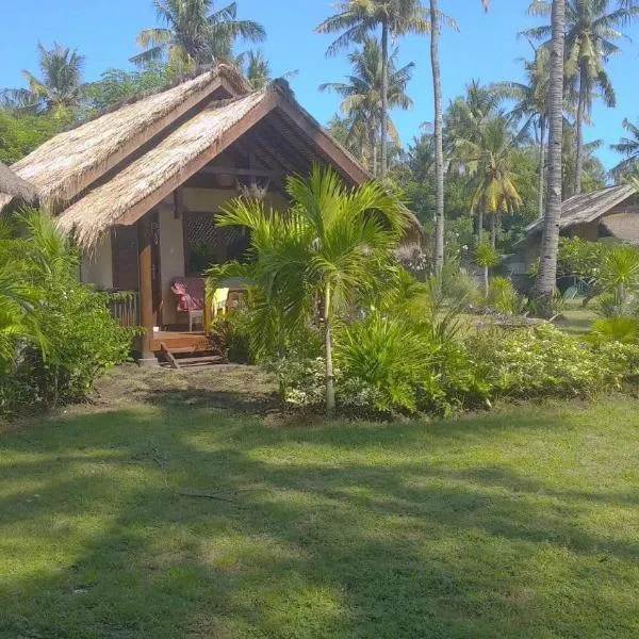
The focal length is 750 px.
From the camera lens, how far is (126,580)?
12.4 feet

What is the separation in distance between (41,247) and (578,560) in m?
6.02

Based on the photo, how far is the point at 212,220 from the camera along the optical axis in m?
13.4

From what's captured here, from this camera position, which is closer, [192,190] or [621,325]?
[621,325]

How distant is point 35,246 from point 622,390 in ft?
21.9

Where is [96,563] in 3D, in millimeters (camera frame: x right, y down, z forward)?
(-1191, 1305, 4012)

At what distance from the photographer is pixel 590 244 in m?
24.1

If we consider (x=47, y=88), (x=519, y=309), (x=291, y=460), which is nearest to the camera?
(x=291, y=460)

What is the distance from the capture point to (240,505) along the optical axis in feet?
16.3

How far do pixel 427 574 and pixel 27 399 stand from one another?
5.22m

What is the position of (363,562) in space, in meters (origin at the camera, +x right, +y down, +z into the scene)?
(0.24, 1.30, 4.01)

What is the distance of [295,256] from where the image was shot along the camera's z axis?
7.26 metres

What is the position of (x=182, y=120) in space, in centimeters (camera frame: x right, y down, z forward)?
(-227, -330, 1248)

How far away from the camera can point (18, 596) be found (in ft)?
11.9

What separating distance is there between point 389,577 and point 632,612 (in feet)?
3.75

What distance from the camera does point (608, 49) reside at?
133ft

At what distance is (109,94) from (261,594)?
35152 mm

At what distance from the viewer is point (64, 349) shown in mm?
7422

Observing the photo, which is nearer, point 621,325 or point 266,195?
point 621,325

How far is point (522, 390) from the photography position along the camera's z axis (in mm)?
7996

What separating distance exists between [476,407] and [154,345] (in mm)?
5063

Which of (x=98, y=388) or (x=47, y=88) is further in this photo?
(x=47, y=88)

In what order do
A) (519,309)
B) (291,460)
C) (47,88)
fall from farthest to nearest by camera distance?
(47,88) → (519,309) → (291,460)
